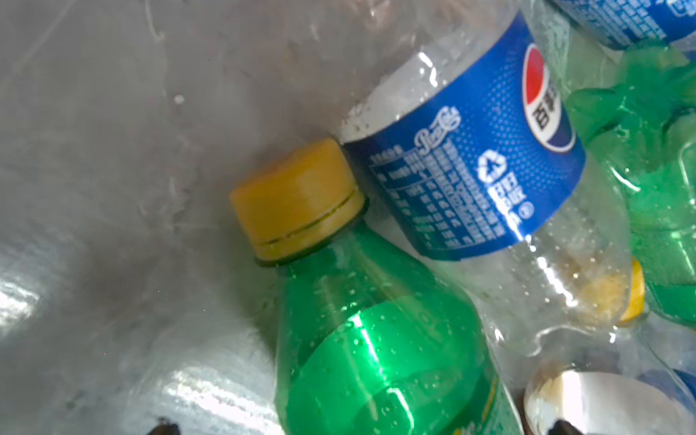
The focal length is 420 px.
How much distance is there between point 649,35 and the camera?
14.6 centimetres

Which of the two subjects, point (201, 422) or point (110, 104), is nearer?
point (110, 104)

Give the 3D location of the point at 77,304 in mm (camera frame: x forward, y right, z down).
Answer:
(121, -74, 22)

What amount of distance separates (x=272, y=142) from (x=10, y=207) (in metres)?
0.07

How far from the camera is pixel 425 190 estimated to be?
0.10 meters

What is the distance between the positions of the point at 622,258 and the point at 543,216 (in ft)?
0.10

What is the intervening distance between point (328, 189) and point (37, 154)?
78 millimetres

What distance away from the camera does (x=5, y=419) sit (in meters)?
0.12

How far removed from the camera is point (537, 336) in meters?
0.11

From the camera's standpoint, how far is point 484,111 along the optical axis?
3.67 inches

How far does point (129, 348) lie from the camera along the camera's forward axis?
5.02 inches

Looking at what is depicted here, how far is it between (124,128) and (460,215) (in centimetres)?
9.4

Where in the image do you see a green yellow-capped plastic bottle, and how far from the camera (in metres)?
(365, 333), 0.096 metres

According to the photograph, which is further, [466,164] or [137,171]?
[137,171]

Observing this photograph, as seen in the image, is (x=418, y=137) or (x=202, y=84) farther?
(x=202, y=84)

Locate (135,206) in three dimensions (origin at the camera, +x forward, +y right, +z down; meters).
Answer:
(0.123, -0.060, -0.003)

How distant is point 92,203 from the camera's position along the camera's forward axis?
119mm

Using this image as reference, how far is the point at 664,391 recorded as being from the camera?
14.9 centimetres
